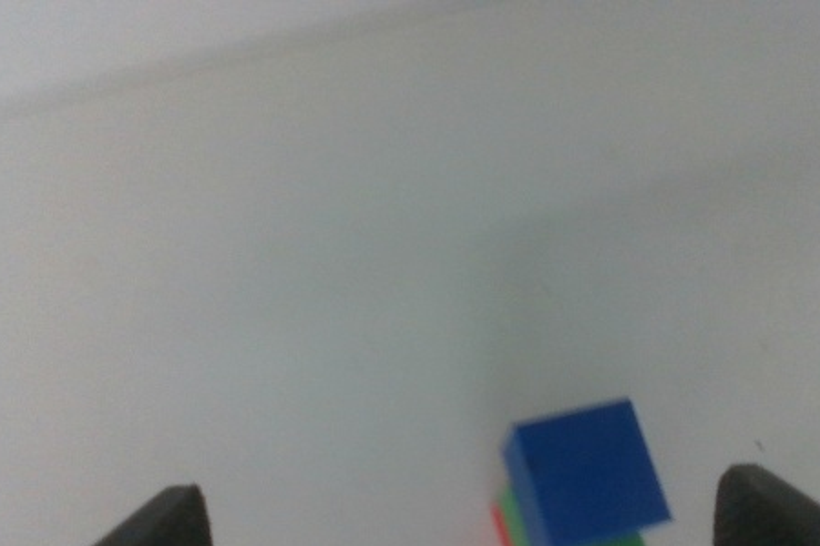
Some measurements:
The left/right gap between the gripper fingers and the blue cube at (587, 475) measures 5 cm to the right.
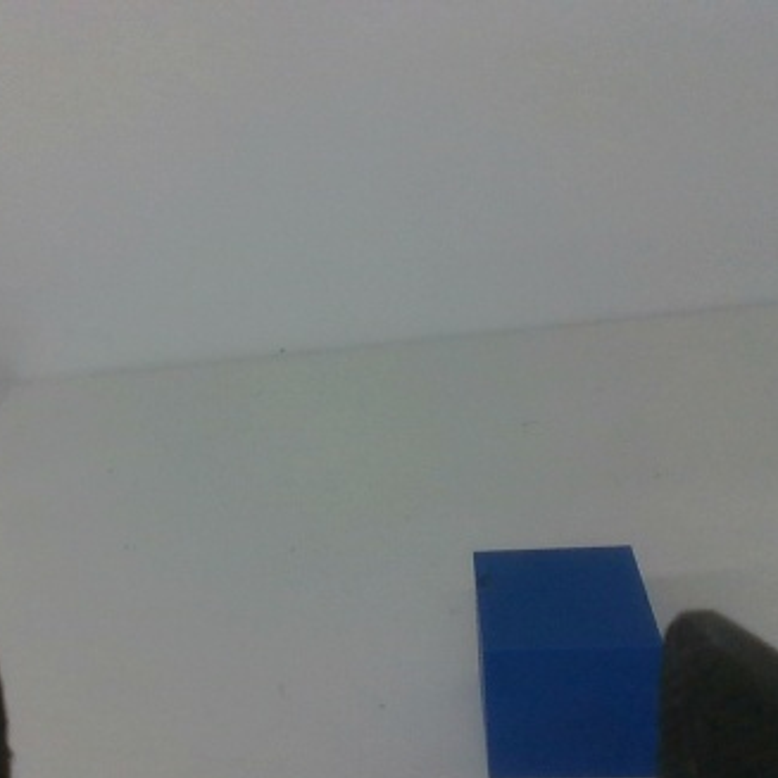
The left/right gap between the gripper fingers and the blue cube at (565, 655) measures 7 cm to the right.
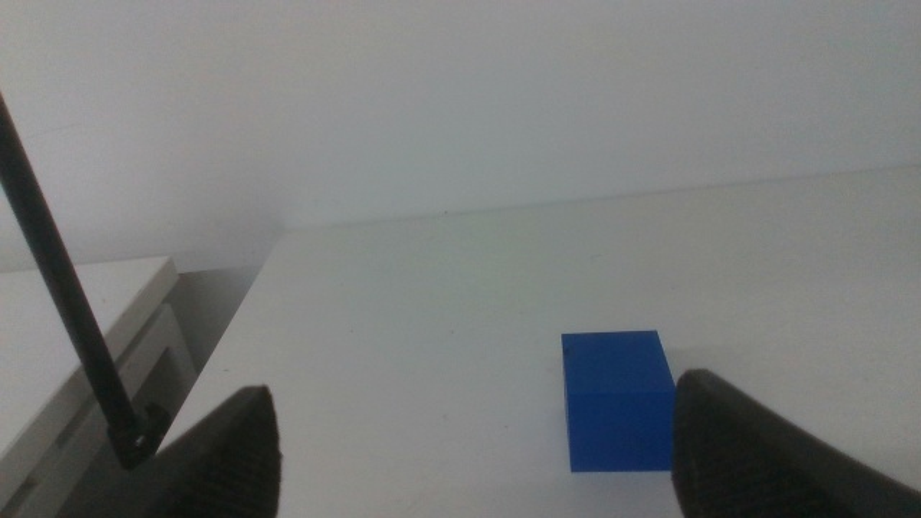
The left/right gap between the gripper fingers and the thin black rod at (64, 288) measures 26 cm to the left.
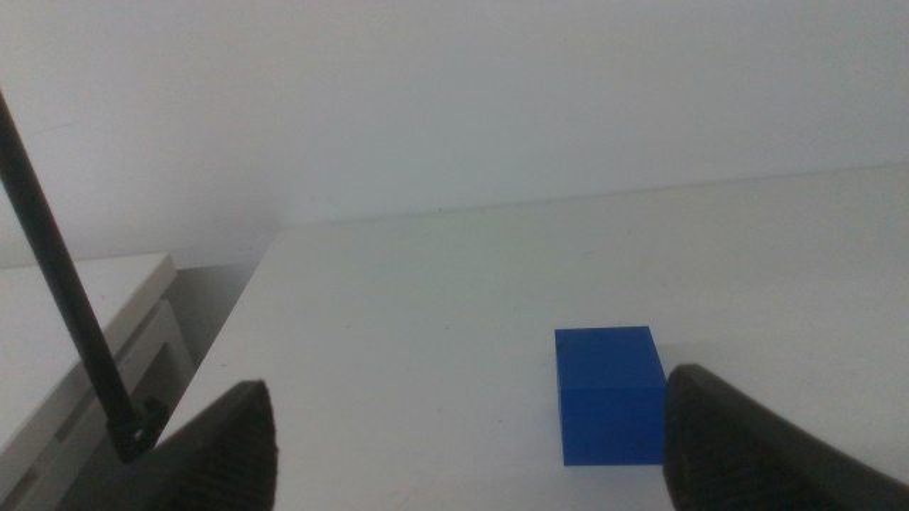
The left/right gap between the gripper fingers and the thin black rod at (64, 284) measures 26 cm to the left.
